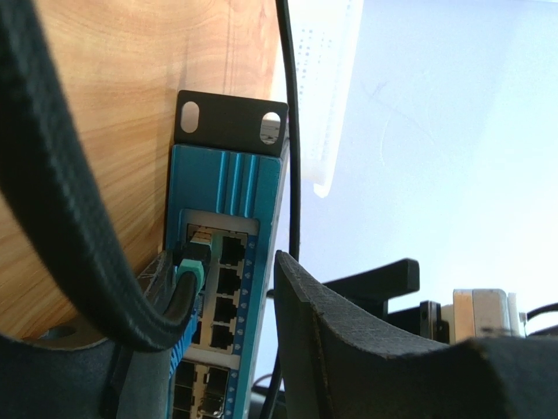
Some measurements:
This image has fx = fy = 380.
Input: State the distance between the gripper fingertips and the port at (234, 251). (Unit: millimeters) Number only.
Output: 5
